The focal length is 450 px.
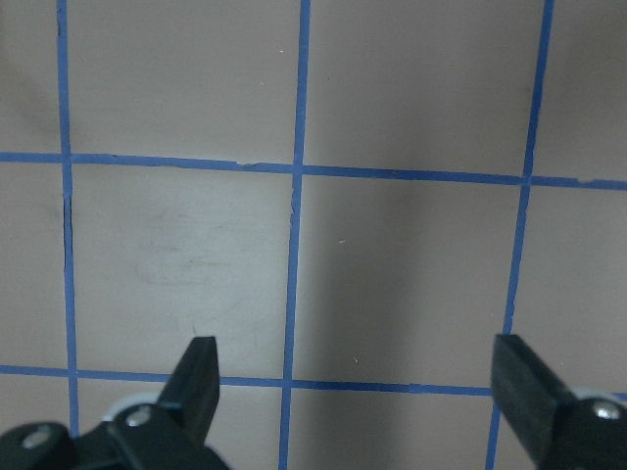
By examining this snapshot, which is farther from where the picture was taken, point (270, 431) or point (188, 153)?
point (270, 431)

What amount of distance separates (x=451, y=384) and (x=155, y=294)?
333 mm

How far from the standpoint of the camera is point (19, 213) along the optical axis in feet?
1.532

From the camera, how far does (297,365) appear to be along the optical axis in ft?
1.614

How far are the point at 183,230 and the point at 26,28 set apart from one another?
0.808 ft

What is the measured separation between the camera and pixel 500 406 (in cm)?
12.8

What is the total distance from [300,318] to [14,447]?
40.5 cm

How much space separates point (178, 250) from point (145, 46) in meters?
0.205

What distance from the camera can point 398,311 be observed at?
19.14 inches

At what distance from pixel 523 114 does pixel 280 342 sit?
13.68 inches

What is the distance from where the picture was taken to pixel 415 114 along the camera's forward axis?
1.511ft

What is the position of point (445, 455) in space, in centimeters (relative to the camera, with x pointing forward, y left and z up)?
(50.1, -14.3, -24.2)

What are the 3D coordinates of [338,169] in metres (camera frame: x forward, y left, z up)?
(0.466, -0.023, 0.069)

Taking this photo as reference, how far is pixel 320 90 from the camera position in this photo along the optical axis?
0.455 m

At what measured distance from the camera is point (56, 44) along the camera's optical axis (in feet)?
1.457

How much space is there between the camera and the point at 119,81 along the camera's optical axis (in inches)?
17.74

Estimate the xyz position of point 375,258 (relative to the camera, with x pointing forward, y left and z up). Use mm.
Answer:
(479, -63, -22)

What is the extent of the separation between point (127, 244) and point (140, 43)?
0.660 feet

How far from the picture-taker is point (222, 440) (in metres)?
0.500

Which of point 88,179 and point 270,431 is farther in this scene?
point 270,431
